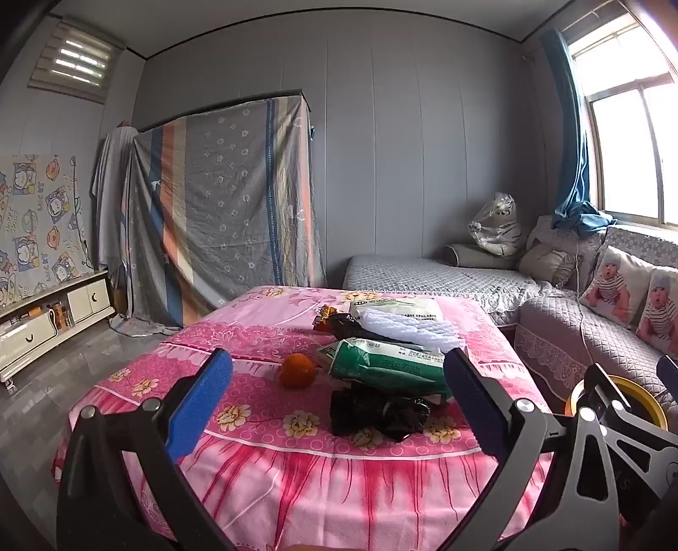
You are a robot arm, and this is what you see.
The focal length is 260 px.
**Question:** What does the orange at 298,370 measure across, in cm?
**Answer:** 5.9

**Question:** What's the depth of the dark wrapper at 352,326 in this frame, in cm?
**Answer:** 35.0

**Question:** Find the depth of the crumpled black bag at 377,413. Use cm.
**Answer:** 27.3

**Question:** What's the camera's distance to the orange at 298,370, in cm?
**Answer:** 36.4

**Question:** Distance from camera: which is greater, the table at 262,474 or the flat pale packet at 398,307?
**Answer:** flat pale packet

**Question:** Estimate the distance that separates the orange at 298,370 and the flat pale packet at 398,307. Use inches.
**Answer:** 7.5

